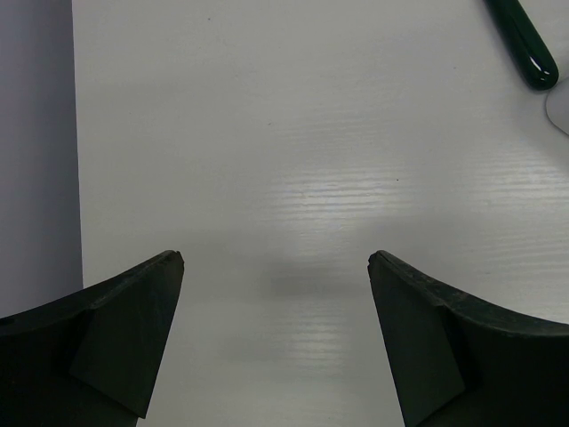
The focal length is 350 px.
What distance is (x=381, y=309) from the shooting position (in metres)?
0.132

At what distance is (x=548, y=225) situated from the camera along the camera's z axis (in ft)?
0.631

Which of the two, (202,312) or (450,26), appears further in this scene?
(202,312)

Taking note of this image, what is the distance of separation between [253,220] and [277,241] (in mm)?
22

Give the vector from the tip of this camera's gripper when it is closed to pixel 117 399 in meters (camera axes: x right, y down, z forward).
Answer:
(-0.041, 0.034, -0.054)

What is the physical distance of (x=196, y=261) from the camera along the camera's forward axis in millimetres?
243

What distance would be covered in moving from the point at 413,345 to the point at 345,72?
0.178m

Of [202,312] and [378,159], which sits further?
[202,312]

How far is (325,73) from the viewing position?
22.4 cm

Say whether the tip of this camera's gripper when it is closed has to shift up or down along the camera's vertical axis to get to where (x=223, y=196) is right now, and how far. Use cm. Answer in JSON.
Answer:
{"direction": "up", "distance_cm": 3.2}

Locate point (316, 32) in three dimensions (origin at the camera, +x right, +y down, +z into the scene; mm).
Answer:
(19, -121, 226)

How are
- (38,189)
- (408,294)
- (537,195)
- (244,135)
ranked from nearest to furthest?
1. (408,294)
2. (537,195)
3. (244,135)
4. (38,189)

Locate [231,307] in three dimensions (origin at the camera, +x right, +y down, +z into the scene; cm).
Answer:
(-3.8, 6.0, 23.6)

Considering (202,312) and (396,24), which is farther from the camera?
(202,312)

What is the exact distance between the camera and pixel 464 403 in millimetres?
71

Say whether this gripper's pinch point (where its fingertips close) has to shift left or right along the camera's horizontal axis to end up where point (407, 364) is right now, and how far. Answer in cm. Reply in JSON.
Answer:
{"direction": "right", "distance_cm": 4.2}

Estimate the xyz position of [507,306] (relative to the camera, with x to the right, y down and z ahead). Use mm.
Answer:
(126, 50, 197)

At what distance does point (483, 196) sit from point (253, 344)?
0.559 feet

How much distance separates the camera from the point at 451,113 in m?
0.206

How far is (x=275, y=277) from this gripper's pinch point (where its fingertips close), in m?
0.083

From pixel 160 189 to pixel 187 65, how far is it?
0.297 feet

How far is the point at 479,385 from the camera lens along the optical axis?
2.55 inches

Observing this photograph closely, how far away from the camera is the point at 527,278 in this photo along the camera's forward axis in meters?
0.194

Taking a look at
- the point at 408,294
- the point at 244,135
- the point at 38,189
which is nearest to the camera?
the point at 408,294

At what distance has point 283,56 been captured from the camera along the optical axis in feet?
0.757

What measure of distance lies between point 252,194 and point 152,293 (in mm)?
124

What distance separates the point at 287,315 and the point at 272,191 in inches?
3.22
